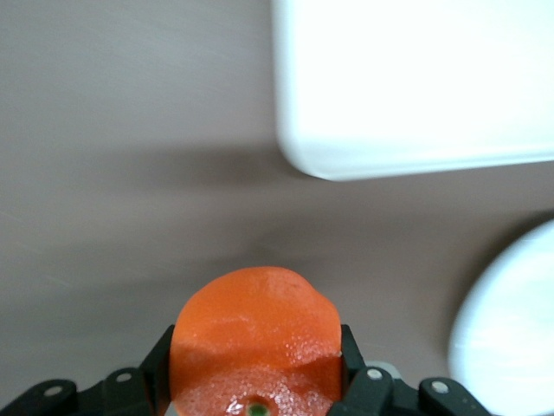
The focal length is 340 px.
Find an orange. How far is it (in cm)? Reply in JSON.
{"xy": [254, 351], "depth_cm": 11.5}
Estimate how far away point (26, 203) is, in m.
0.226
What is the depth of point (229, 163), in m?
0.246
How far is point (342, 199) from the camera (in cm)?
27.3
